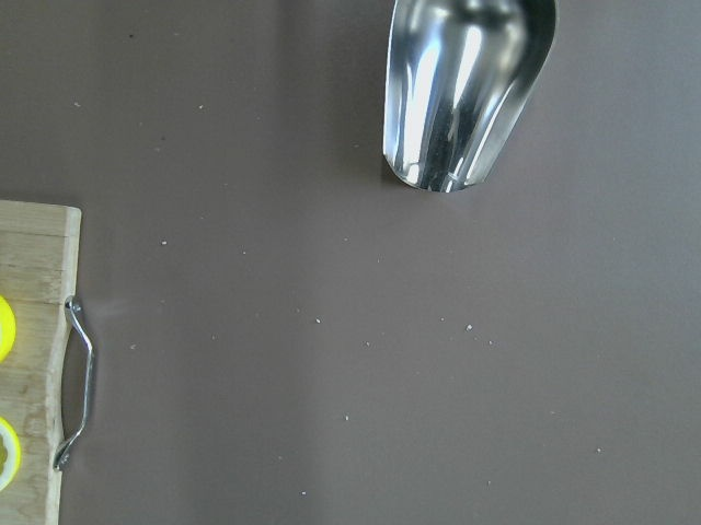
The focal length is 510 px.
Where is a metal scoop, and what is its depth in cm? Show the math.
Position in the image: (466, 59)
Edge pixels: (387, 90), (527, 97)
Size in pixels = √((527 - 387)² + (97 - 90)²) = 140 px
Actual size ≈ 8.6 cm
Depth = focal length × actual size / size in pixels = 510 × 8.6 / 140 = 31.3 cm
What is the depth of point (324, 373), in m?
0.34
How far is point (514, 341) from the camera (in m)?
0.34
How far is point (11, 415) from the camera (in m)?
0.33
